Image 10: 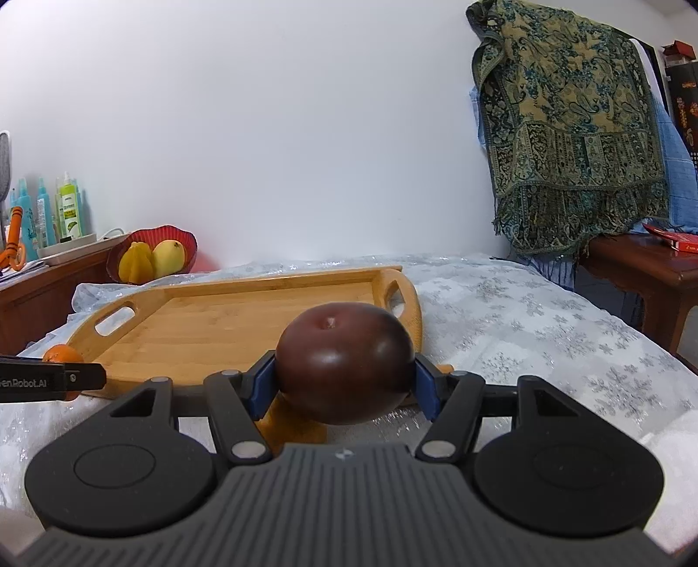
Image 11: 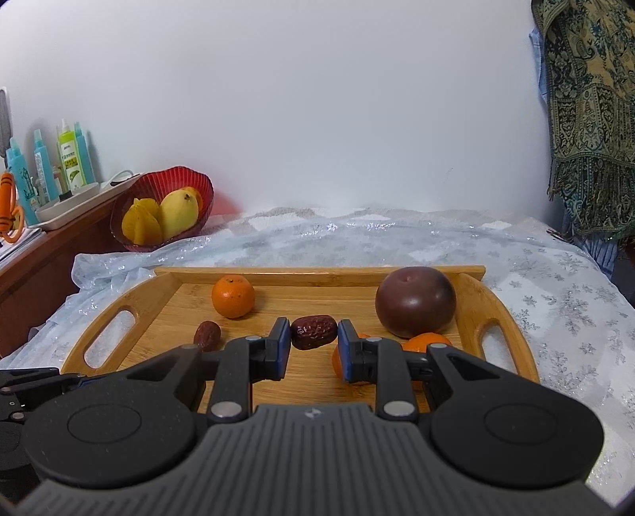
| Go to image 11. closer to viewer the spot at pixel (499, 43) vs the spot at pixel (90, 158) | The spot at pixel (499, 43). |
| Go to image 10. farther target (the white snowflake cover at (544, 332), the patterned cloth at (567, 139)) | The patterned cloth. |
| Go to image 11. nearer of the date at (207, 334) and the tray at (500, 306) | The tray. |
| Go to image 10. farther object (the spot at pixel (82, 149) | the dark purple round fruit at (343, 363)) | The spot at pixel (82, 149). |
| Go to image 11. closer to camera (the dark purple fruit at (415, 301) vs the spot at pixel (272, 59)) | The dark purple fruit at (415, 301). |
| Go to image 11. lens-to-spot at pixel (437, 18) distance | 388 mm. |
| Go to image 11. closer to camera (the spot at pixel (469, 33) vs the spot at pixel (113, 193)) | The spot at pixel (469, 33). |
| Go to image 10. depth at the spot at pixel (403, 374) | 119 mm. |
